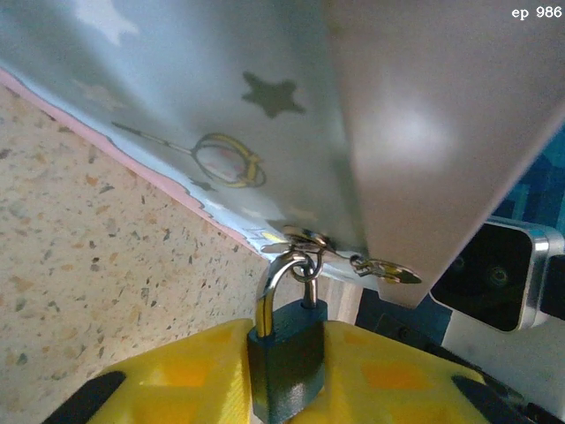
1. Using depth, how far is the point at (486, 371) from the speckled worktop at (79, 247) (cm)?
16.6 cm
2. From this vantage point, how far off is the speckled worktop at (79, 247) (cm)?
7.6 cm
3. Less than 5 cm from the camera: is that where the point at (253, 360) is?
no
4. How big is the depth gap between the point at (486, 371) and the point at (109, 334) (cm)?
6.0 cm
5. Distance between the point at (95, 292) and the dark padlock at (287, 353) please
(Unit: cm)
4.9 cm
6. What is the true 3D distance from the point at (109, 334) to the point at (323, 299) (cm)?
26.2 cm
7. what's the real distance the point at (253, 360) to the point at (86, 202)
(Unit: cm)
5.4 cm
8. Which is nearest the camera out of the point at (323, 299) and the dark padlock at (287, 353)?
the dark padlock at (287, 353)
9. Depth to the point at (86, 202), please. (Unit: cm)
7.5 cm
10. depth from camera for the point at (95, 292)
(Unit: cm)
8.3 cm
